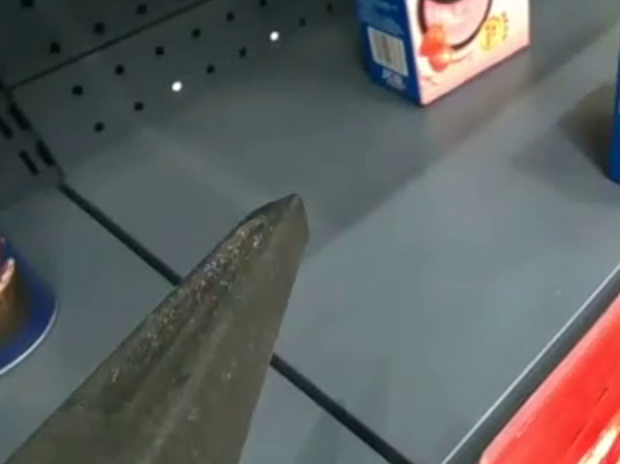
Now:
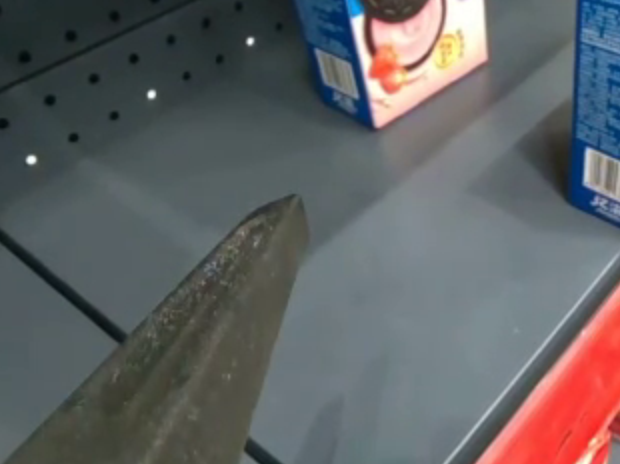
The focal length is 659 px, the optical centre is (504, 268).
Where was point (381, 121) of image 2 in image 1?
[427, 97]
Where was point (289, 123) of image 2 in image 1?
[340, 97]
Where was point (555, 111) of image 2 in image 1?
[592, 93]
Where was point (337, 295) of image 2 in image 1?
[388, 254]
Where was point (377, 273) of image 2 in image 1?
[426, 235]
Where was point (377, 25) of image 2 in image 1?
[429, 4]
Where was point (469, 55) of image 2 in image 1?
[512, 37]
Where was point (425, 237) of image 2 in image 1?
[471, 204]
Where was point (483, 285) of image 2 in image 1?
[526, 249]
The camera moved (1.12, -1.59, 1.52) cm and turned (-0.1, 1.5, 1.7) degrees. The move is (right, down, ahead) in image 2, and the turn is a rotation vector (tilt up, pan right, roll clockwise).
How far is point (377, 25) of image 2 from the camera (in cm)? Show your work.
Same point in image 1: (429, 4)
Lens distortion: small
With the camera's turn undone = (429, 4) rotated by (0.1, -1.5, -1.7) degrees = (404, 4)
Shift in x = 404 - 377 = 27 px
Pixels from centre = 404 - 504 = -100 px
Depth = (focal length · move right - pixels from centre · move ahead) / shift = (659 · 1.12 - (-100) · 1.52) / 27 = (738.08 - (-152)) / 27 = 890.08 / 27 = 33.0 cm
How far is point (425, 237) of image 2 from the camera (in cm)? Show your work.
Same point in image 1: (471, 204)
Lens distortion: small
With the camera's turn undone = (471, 204) rotated by (0.1, -1.5, -1.7) degrees = (452, 204)
Shift in y = 204 - 237 = -33 px
Pixels from centre = 204 - 268 = -64 px
Depth = (focal length · move down - pixels from centre · move ahead) / shift = (659 · (-1.59) - (-64) · 1.52) / (-33) = (-1047.81 - (-97.28)) / (-33) = -950.53 / (-33) = 28.8 cm
